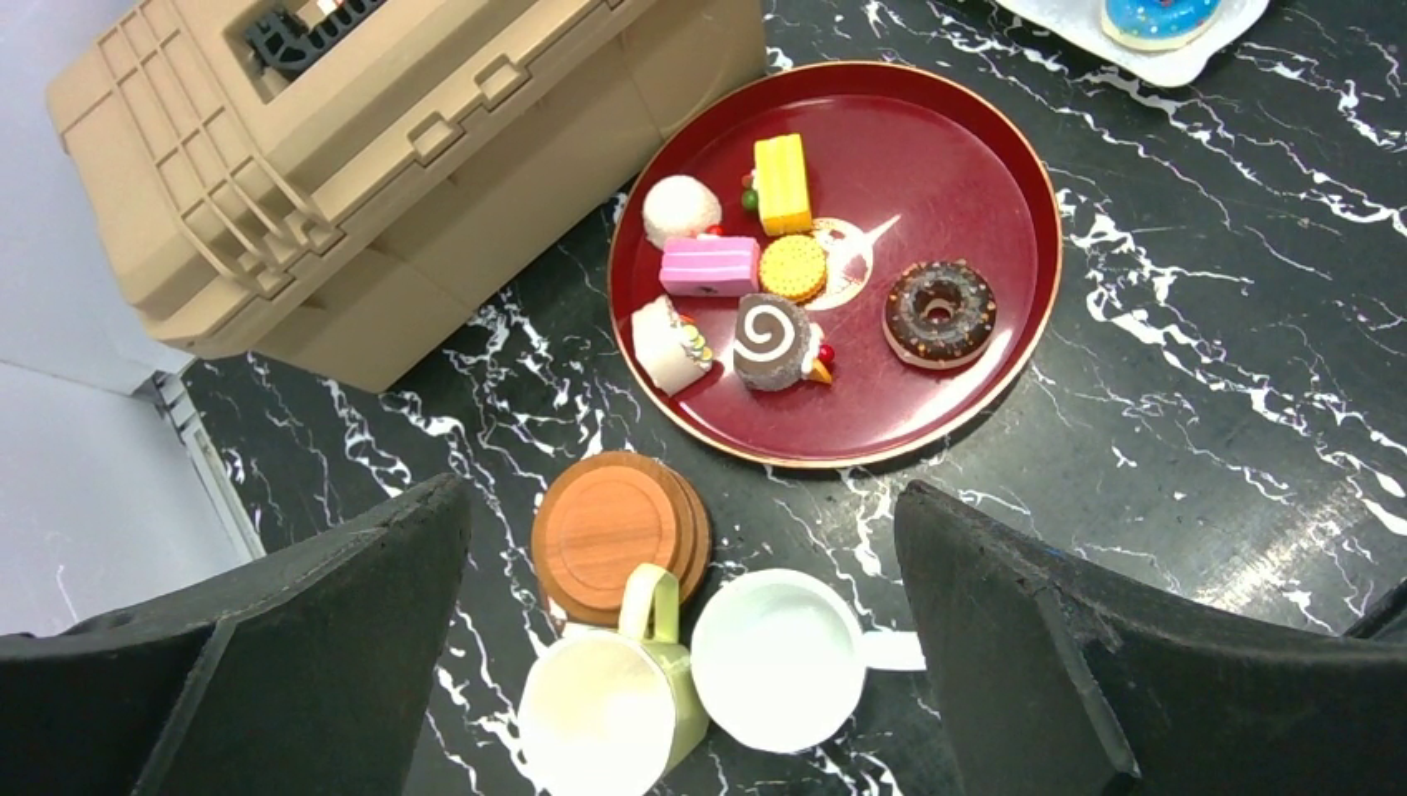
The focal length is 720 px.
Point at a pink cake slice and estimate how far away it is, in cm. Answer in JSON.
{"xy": [710, 264], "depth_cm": 49.4}
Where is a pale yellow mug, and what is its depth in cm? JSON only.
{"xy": [613, 720], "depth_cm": 35.3}
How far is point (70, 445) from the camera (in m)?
0.56
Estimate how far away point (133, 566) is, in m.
0.53
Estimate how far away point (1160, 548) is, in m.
0.40
